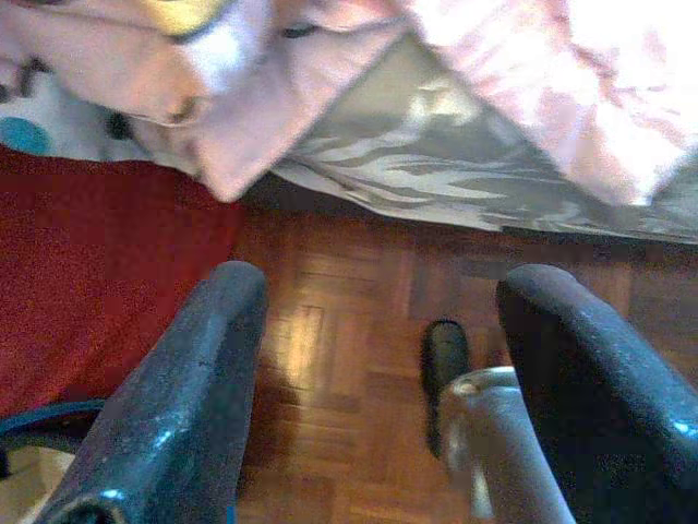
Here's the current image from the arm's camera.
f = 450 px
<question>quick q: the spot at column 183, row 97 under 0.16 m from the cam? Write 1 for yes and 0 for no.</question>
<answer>0</answer>
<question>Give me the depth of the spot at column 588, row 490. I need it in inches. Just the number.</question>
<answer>2.7</answer>
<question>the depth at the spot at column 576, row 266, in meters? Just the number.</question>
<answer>0.650</answer>
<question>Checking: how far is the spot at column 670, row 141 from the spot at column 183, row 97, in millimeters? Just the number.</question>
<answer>276</answer>
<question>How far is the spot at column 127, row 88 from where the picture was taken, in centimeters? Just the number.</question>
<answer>23.3</answer>
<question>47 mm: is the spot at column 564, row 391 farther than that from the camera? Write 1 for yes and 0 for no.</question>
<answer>1</answer>
